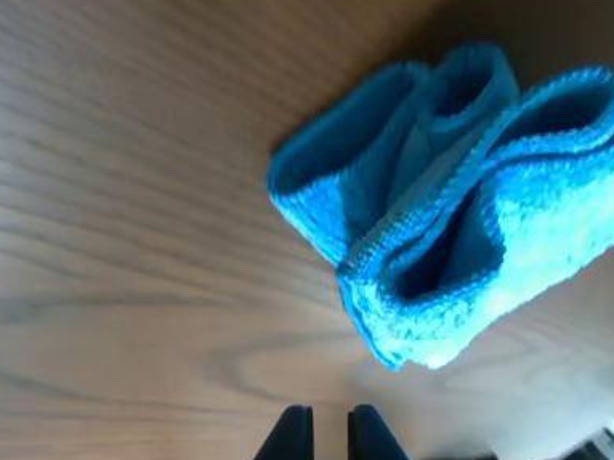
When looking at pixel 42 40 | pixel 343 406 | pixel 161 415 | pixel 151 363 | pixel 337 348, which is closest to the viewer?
pixel 42 40

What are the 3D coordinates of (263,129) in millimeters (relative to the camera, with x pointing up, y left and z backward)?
(30, 13, -158)

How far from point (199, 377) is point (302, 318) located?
0.056m

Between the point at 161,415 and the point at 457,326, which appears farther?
the point at 161,415

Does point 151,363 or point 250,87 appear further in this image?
point 151,363

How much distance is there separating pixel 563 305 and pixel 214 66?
1.075 ft

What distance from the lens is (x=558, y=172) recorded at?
0.138 meters

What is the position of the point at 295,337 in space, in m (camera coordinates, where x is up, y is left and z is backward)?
(-0.052, 0.005, -0.251)

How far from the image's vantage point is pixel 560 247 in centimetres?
18.1

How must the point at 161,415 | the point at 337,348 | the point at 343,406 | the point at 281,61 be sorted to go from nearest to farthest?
the point at 281,61, the point at 161,415, the point at 337,348, the point at 343,406

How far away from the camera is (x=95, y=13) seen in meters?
0.118

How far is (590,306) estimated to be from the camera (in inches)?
15.67

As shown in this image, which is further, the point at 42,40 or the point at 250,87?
the point at 250,87

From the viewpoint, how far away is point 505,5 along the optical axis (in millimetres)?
161

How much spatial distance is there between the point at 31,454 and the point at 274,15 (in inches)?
8.60

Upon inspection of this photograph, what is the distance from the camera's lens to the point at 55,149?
0.450 ft

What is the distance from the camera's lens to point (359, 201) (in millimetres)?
159

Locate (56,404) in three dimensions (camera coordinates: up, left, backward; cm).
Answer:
(-7.2, 10.3, -21.4)

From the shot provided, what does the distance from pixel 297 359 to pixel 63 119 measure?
0.174 meters

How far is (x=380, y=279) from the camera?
139 millimetres

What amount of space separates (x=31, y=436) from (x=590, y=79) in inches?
9.74

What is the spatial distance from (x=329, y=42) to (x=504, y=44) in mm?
65

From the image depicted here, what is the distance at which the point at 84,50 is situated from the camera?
12.3 cm
